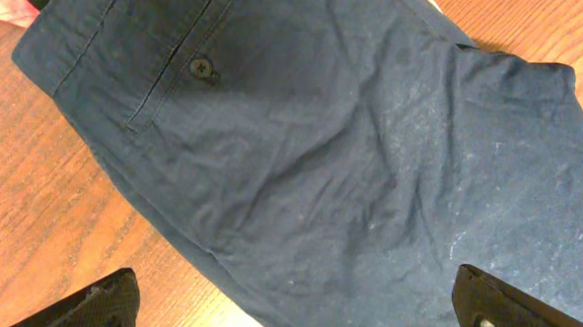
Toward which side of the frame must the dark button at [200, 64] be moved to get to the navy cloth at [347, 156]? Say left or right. right
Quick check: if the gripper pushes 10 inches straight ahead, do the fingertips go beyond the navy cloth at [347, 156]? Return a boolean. true
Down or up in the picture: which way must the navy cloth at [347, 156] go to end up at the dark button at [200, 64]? up
